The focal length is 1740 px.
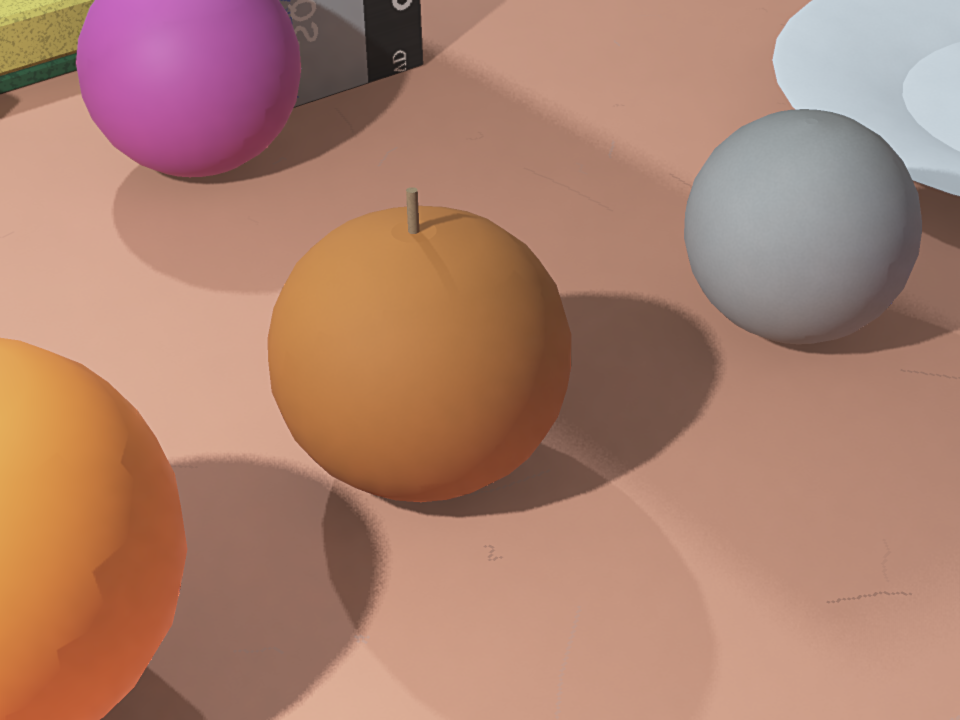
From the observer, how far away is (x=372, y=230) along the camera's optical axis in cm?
38.1

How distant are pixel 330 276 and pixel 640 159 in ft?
0.625

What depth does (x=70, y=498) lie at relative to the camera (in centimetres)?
30.3

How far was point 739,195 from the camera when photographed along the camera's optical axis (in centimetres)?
42.1

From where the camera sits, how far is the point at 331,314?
1.208ft

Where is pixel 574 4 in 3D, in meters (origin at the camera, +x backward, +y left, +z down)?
(-0.641, -0.035, -0.131)

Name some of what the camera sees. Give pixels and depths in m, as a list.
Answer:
- ball (803, 226): 0.414 m

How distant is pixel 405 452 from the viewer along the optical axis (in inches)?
14.53

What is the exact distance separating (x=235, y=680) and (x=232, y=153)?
20.3 cm

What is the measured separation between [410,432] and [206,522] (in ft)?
0.201

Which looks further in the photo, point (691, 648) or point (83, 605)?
point (691, 648)

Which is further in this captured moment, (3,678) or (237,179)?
(237,179)

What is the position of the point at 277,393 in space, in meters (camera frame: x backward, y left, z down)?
(-0.385, 0.045, 0.007)

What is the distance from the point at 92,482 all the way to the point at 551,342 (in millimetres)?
113

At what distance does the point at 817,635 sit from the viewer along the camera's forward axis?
0.362 m

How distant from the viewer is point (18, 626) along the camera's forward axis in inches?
11.67

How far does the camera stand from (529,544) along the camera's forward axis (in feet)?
1.274

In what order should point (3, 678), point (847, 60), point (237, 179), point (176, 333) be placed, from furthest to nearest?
point (847, 60) > point (237, 179) > point (176, 333) > point (3, 678)
